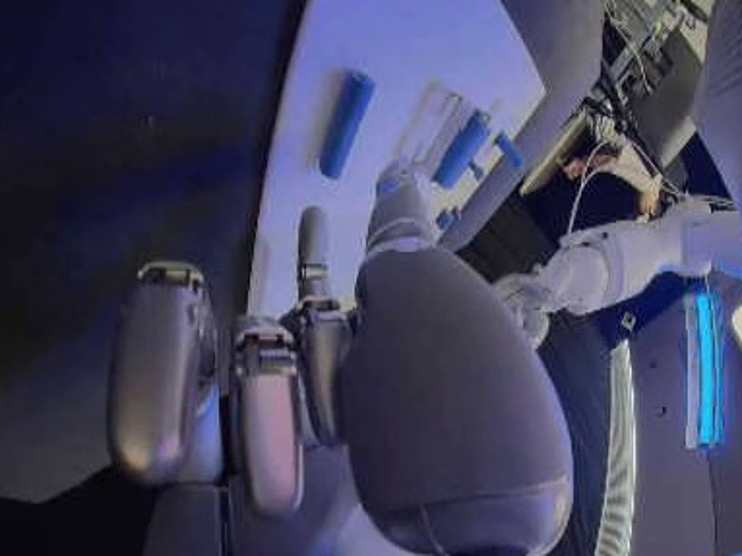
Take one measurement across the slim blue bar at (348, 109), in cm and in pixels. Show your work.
Real size ≈ 4.9 cm
Opposite edges: (324, 173), (363, 74)
Size in pixels = √((363 − 324)² + (173 − 74)²) = 106 px
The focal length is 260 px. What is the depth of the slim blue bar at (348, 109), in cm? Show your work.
Depth = focal length × real size ÷ size in pixels = 260 × 4.9 ÷ 106 = 12.0 cm
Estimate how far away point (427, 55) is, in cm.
13.5
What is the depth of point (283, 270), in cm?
20.8
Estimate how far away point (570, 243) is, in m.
0.356
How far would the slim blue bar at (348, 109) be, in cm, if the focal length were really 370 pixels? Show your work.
Depth = focal length × real size ÷ size in pixels = 370 × 4.9 ÷ 106 = 17.1 cm
